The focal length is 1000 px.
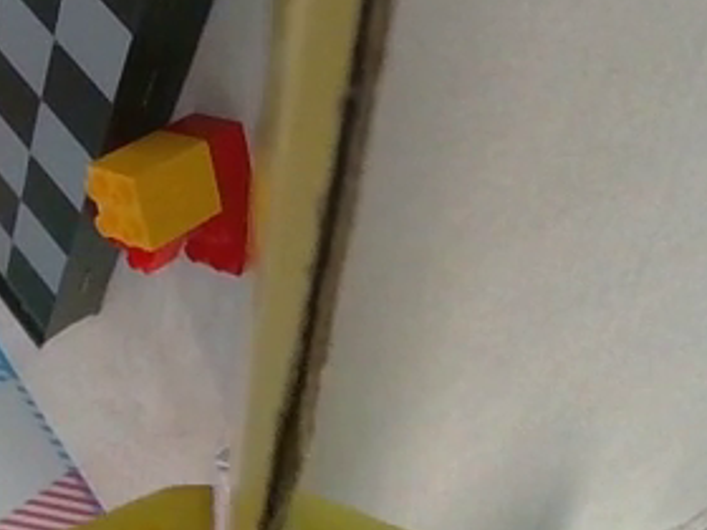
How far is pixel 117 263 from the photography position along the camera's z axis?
53.4 cm

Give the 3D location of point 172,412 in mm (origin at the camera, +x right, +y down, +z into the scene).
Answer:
(-104, 84, 569)

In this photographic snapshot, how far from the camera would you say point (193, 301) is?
1.626 ft

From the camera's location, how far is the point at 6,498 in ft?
2.450

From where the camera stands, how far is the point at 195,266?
18.81 inches

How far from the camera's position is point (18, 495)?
2.468 feet

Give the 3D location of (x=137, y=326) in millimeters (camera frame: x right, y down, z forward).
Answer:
(-121, 35, 551)

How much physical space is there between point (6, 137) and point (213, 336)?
142 millimetres

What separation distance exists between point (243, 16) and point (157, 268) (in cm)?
17.7

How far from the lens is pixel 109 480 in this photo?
27.07 inches

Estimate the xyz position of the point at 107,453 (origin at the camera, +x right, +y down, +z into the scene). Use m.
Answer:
(-0.166, 0.127, 0.667)

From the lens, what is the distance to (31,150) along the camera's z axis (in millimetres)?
448

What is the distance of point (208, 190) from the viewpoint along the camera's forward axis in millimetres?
395

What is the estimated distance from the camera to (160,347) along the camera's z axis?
1.779 feet
